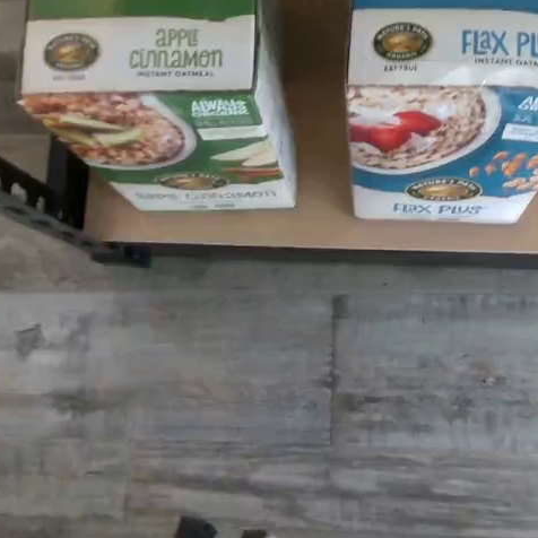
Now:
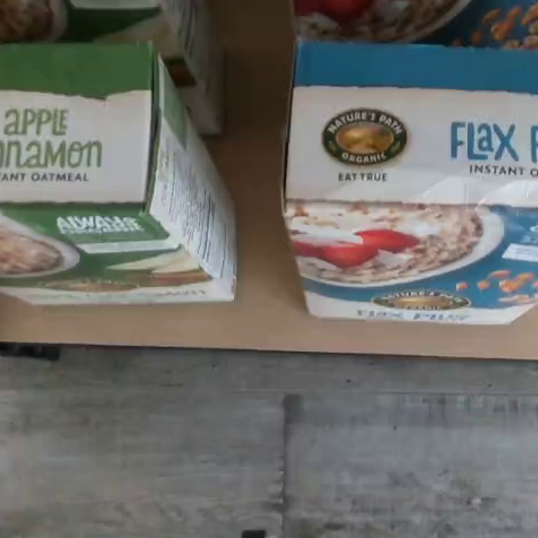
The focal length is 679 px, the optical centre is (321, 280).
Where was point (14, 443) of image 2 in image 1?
[114, 334]
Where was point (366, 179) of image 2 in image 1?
[403, 69]
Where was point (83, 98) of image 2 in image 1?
[208, 21]
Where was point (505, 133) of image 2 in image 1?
[499, 37]
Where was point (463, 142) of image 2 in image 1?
[470, 43]
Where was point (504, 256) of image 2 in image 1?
[503, 136]
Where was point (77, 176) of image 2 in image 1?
[206, 73]
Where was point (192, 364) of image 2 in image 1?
[257, 271]
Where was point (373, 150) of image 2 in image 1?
[408, 50]
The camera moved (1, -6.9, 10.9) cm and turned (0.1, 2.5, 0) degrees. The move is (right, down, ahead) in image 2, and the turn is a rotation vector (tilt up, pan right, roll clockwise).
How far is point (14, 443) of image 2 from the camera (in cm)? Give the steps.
Match in image 1: (114, 334)
Lens distortion: small
Corrected for the turn = (114, 334) rotated by (-0.1, -2.5, 0) degrees = (81, 336)
Shift in y = 336 - 443 = -107 px
Pixels from centre = 336 - 280 = 56 px
Depth = (focal length * move down - pixels from centre * move ahead) / shift = (679 * (-6.9) - 56 * 10.9) / (-107) = (-4685.1 - 610.4) / (-107) = -5295.5 / (-107) = 49.5 cm
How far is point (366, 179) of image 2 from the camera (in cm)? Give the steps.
Match in image 1: (403, 69)
Lens distortion: small
Corrected for the turn = (403, 69) rotated by (-0.1, -2.5, 0) degrees = (373, 71)
Shift in y = 71 - 179 = -108 px
Pixels from centre = 71 - 280 = -209 px
Depth = (focal length * move down - pixels from centre * move ahead) / shift = (679 * (-6.9) - (-209) * 10.9) / (-108) = (-4685.1 - (-2278.1)) / (-108) = -2407 / (-108) = 22.3 cm
